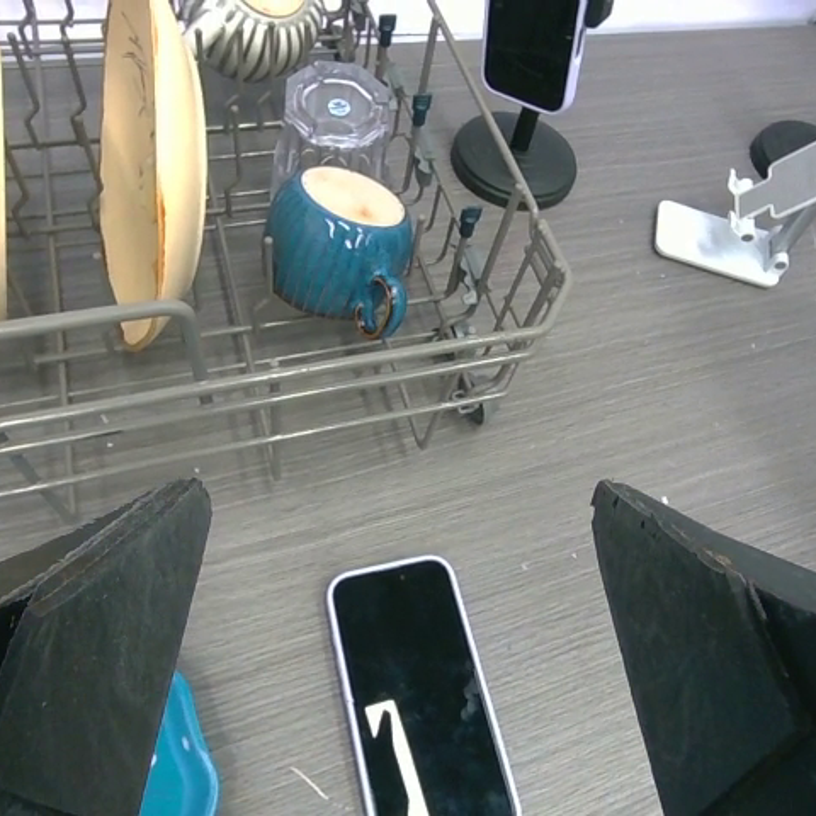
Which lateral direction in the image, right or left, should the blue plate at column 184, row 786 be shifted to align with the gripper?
Right

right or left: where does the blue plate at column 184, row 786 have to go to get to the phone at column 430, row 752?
Right

